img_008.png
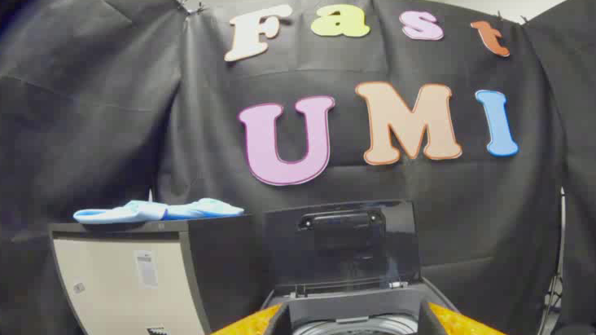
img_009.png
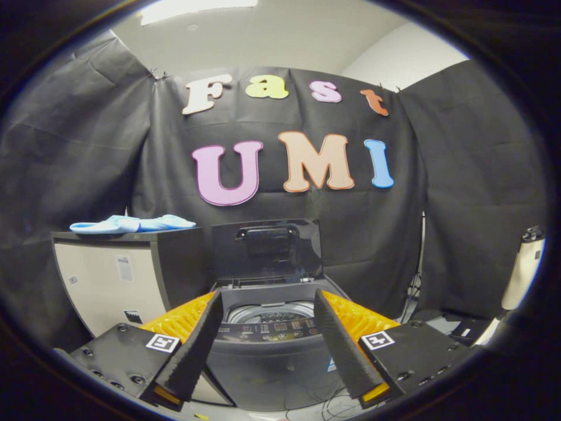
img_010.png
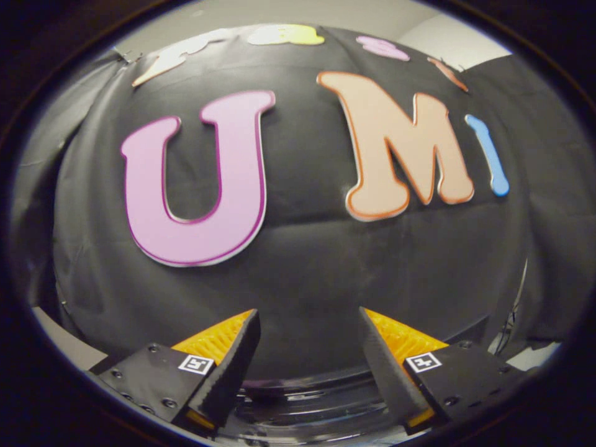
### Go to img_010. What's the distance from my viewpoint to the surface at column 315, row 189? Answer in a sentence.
Seen from the camera, the surface at column 315, row 189 lies at a depth of 27.4 cm.

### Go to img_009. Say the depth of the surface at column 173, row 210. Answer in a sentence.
From where the picture was taken, the surface at column 173, row 210 is about 68.8 cm away.

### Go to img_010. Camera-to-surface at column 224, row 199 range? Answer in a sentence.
The camera sees the surface at column 224, row 199 at a depth of 25.9 cm.

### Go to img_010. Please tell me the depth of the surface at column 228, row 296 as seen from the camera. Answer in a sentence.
The distance from the camera to the surface at column 228, row 296 comes out to 25.1 cm.

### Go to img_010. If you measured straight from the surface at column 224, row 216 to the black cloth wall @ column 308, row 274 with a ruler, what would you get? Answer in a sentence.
The distance from the surface at column 224, row 216 to the black cloth wall @ column 308, row 274 is 14.2 cm.

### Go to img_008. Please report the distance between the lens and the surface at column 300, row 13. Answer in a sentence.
The surface at column 300, row 13 has a depth from the camera of 90.5 cm.

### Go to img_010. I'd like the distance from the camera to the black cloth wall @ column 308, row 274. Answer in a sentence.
The black cloth wall @ column 308, row 274 sits 26.5 cm from the camera.

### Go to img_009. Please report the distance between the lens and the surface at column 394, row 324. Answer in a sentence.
The surface at column 394, row 324 lies at roughly 8.0 cm from the camera.

